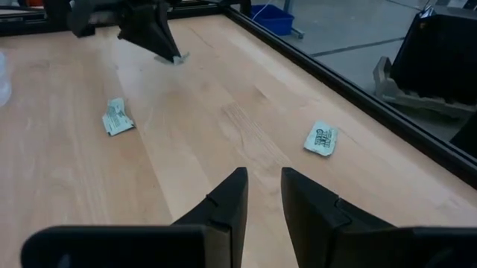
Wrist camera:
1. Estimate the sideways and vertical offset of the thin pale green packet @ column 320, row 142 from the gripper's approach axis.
right: 3.5 in, down: 2.2 in
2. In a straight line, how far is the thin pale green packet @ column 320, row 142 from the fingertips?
8.2 in
